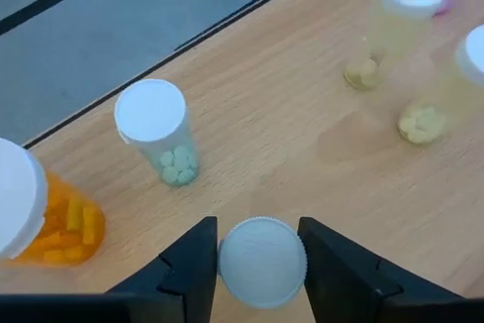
> To reach the round white cap at (261, 249), does the yellowish bottle at (400, 16) need to go left or right, judging by the image?
Left.
> is a 1.3 cm opening between the fingers wide enough for the round white cap at (261, 249)?
No.
> Considering only the image's vertical axis, to reach the round white cap at (261, 249), which way does the yellowish bottle at (400, 16) need to move?
Down.
